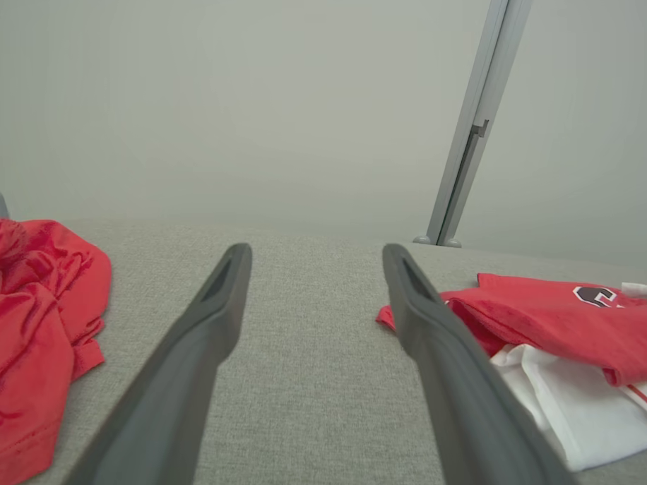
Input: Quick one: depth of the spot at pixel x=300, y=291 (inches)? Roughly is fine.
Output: 13 inches
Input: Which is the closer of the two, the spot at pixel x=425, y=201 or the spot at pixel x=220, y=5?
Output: the spot at pixel x=220, y=5
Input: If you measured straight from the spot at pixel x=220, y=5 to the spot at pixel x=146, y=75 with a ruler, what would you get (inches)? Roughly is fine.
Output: 7 inches
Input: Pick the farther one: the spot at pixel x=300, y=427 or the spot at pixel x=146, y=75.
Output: the spot at pixel x=146, y=75
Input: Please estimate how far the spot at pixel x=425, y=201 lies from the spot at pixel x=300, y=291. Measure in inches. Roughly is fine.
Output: 19 inches
